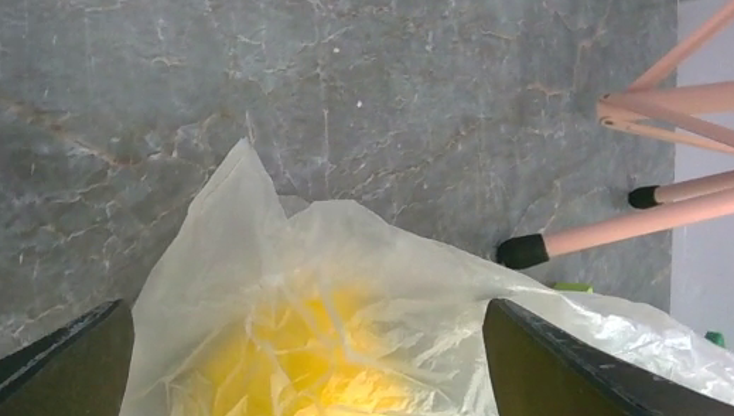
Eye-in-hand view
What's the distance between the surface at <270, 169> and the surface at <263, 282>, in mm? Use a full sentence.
A string stretched from the surface at <270, 169> to the surface at <263, 282> would measure 47 millimeters.
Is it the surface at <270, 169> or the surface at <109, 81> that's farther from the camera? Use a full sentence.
Between the surface at <270, 169> and the surface at <109, 81>, the more distant from the lens is the surface at <270, 169>.
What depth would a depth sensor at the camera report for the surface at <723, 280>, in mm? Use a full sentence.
The surface at <723, 280> has a depth from the camera of 667 millimeters.
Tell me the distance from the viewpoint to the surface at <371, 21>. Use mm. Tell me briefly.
The camera depth at the surface at <371, 21> is 285 millimeters.
